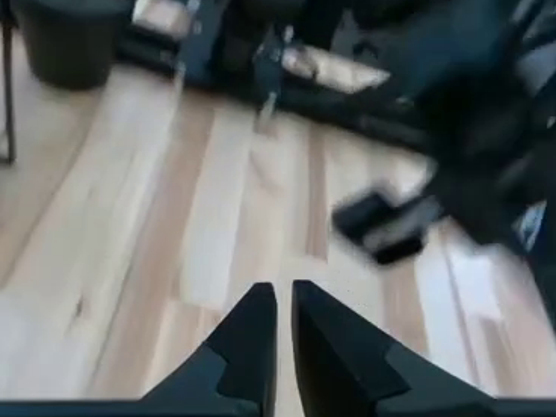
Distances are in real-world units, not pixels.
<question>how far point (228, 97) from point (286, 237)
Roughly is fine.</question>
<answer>I'd say 0.21 metres.</answer>
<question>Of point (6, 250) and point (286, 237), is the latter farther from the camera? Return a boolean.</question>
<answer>true</answer>
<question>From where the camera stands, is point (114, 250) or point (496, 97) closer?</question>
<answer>Should be point (496, 97).</answer>
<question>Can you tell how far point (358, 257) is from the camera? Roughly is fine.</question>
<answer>That's 0.46 metres.</answer>
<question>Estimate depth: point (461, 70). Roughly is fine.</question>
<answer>Around 0.22 metres.</answer>
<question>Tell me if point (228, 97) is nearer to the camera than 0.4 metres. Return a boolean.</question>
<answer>false</answer>
